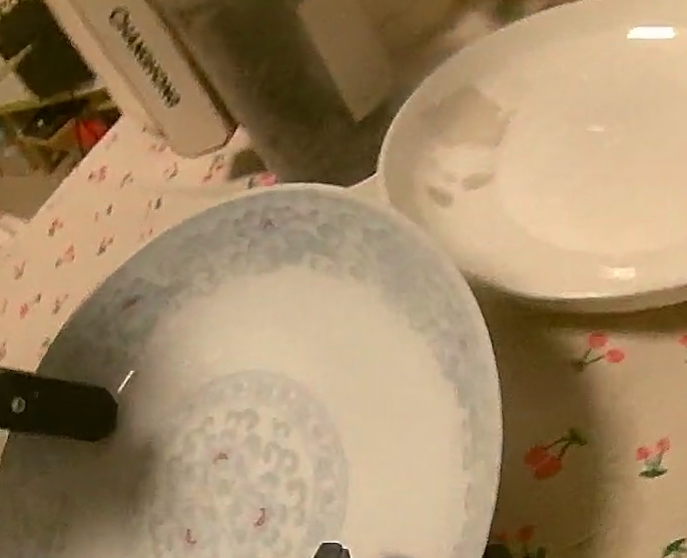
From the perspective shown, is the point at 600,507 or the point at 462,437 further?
the point at 600,507

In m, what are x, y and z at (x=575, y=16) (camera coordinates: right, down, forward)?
(0.098, -0.118, 0.304)

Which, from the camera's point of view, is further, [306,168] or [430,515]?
[306,168]

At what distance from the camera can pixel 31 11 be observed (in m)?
0.94

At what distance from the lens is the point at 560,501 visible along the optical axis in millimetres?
189

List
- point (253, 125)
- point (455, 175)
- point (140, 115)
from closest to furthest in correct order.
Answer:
point (455, 175) → point (253, 125) → point (140, 115)

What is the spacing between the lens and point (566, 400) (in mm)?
209

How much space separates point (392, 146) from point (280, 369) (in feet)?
0.36

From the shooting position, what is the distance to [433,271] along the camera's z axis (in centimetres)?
17.5

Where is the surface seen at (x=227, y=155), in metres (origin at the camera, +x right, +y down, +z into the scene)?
(-0.062, -0.067, 0.397)

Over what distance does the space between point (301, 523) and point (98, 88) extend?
0.95 m

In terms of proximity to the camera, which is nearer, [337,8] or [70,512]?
[70,512]

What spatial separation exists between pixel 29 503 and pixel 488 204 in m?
0.19

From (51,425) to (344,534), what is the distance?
9.2cm

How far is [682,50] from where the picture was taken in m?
0.28

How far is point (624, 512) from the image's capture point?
0.586 ft

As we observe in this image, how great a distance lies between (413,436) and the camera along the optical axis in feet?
0.57

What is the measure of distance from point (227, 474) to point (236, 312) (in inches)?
1.97

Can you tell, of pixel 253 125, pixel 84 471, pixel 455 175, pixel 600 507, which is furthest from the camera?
pixel 253 125

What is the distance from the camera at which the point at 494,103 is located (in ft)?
1.01

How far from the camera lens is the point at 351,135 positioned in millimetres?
317

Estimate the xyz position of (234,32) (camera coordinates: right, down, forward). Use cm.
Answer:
(-4.4, -9.7, 28.3)

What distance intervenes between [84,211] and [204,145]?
0.413 ft
